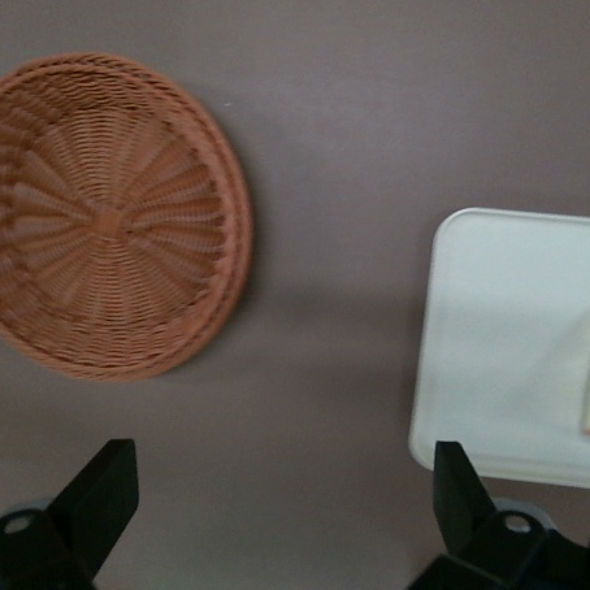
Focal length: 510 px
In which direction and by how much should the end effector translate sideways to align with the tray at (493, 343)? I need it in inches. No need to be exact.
Right by 7 inches.
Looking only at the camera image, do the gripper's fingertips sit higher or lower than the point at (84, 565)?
Higher.
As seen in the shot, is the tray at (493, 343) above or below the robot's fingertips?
Above.
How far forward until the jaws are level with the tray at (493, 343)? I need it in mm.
Approximately 320 millimetres.
